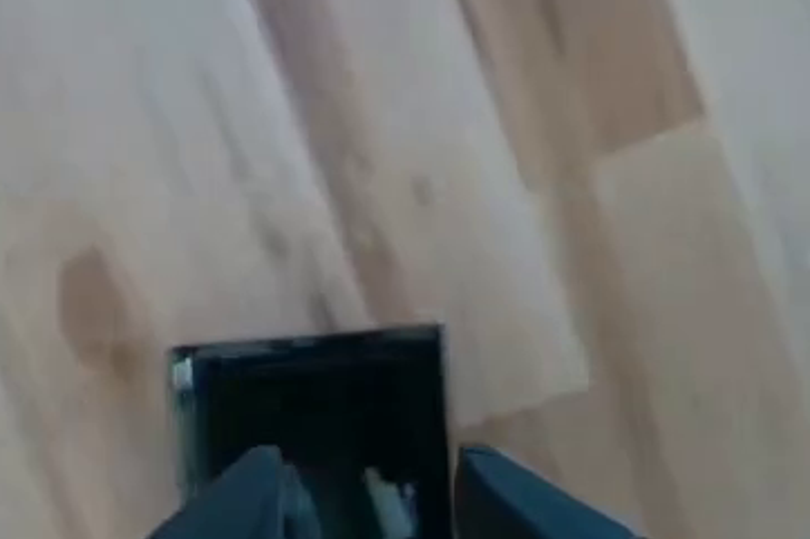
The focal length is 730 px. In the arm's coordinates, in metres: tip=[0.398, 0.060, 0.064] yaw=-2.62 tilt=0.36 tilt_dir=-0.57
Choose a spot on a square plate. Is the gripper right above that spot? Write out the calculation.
Square plate: pixel (316, 450)
Going straight down, the gripper lands at: (396, 421)
Offset right in the image ~ -0.018 m
Offset up in the image ~ -0.007 m
Image right, in the arm's axes = (cos(yaw), sin(yaw)) = (cos(-2.62), sin(-2.62)) = (-0.867, -0.498)
Image up, in the arm's axes = (-sin(yaw), cos(yaw)) = (0.498, -0.867)
Move = offset right * image right + offset up * image up = -0.018 * (-0.867, -0.498) + (-0.007) * (0.498, -0.867) = (0.012, 0.015) m
New position = tip + move = (0.398, 0.060) + (0.012, 0.015) = (0.410, 0.075) m
Length of the move = sqrt(0.012**2 + 0.015**2) = 0.019 m
Lined up (within 0.02 m)? 0.019 < 0.02, so yes
